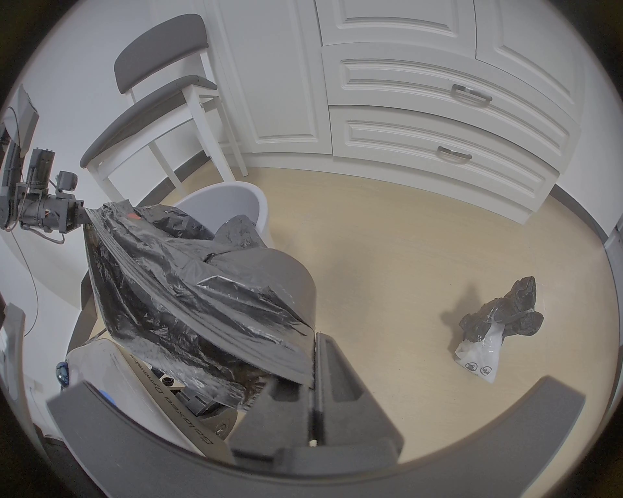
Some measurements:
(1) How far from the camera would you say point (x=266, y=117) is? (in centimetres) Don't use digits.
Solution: Fifty-four centimetres
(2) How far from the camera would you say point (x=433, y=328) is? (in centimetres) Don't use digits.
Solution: Twenty-eight centimetres
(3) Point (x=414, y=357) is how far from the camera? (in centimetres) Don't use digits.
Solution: Twenty-six centimetres
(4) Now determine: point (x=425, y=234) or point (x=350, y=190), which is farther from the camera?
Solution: Point (x=350, y=190)
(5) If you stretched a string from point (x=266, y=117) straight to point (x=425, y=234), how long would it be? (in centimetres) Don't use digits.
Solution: Sixty-nine centimetres
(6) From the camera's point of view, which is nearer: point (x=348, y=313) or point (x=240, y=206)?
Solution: Point (x=240, y=206)
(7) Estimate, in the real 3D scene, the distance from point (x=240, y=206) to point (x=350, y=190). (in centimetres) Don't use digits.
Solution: Forty-three centimetres
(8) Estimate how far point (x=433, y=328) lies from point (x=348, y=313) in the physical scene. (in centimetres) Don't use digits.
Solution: Eighteen centimetres
